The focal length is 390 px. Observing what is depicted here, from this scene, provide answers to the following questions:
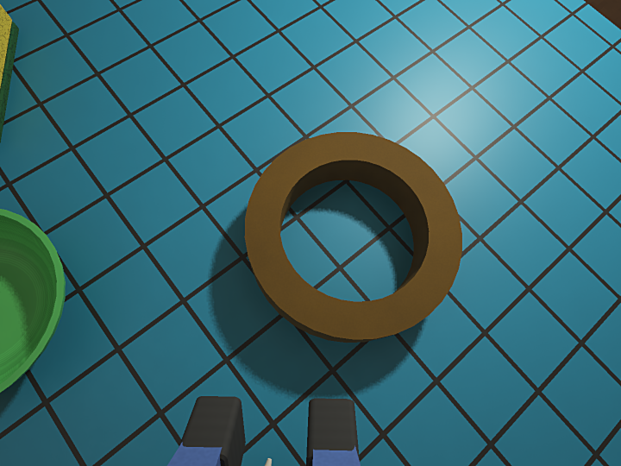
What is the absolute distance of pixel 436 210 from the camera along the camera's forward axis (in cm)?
20.3

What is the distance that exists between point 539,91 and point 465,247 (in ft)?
0.428

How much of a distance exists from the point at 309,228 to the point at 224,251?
48 millimetres

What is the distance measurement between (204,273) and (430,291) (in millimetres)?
116

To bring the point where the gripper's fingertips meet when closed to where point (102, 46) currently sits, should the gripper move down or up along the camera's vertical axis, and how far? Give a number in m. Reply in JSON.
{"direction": "up", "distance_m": 0.162}

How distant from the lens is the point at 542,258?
0.739ft

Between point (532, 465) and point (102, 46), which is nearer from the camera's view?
point (532, 465)

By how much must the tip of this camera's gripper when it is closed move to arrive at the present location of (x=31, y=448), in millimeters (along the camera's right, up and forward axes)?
(-118, -55, 89)

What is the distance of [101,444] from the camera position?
179 millimetres

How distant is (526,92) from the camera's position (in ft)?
0.865

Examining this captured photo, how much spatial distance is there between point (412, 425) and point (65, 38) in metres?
0.307

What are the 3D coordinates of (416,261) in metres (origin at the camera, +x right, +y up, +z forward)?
(0.057, -0.016, 0.210)

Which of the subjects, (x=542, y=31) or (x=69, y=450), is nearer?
(x=69, y=450)

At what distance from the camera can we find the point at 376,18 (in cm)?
27.6

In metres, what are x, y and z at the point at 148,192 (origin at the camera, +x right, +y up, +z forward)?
(-0.091, 0.023, 0.221)

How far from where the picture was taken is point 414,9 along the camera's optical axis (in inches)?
11.06

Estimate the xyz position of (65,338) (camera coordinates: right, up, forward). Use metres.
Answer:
(-0.121, -0.052, 0.193)

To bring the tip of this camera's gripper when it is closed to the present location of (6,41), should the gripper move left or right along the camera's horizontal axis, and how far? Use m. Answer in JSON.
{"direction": "left", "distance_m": 0.176}

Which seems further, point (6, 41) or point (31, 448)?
point (6, 41)

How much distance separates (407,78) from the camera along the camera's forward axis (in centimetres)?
26.0

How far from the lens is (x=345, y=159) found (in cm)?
20.9

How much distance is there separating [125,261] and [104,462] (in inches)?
3.70

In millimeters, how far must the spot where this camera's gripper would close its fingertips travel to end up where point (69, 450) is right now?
147

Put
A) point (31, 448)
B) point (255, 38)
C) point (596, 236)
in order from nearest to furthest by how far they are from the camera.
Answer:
1. point (31, 448)
2. point (596, 236)
3. point (255, 38)

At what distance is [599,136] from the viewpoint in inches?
10.09

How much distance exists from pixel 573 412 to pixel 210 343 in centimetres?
18.7

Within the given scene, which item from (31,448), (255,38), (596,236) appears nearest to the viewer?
(31,448)
